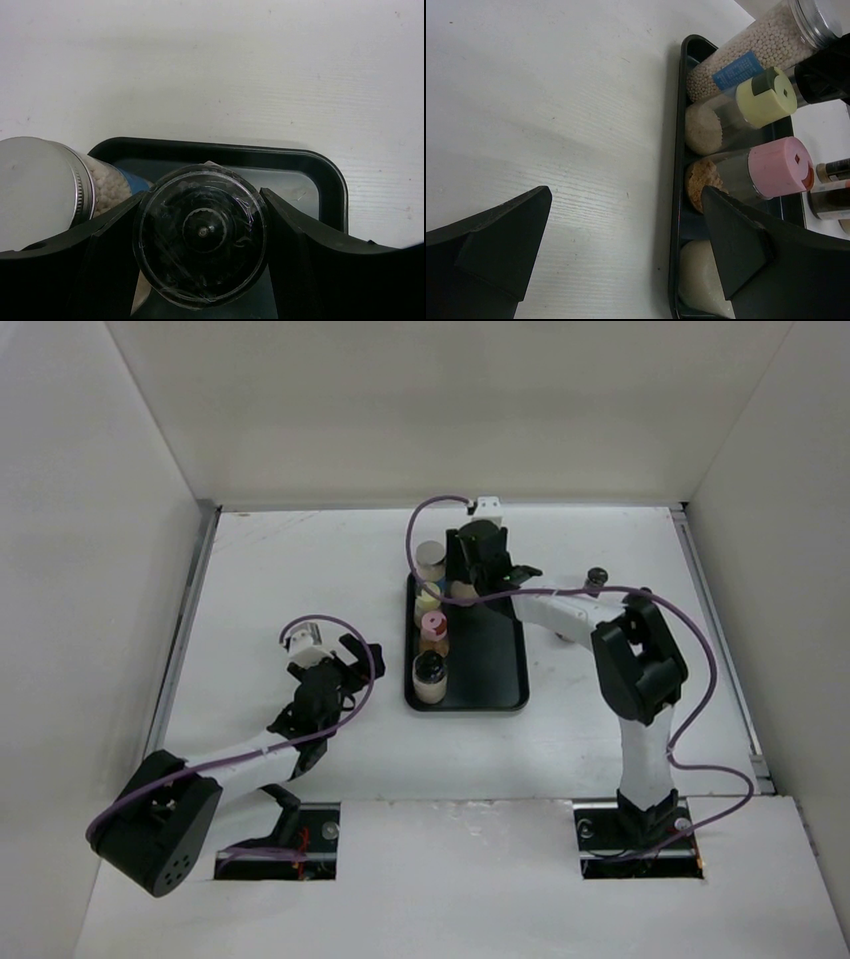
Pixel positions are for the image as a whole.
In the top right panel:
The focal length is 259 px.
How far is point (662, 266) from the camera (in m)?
0.242
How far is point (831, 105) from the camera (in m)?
0.626
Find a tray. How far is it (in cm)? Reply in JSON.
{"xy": [676, 166], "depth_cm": 26.3}
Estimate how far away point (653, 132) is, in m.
0.279
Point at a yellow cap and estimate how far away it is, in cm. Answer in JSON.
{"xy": [767, 96], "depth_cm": 22.0}
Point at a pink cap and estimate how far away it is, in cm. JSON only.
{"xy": [780, 169], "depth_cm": 20.4}
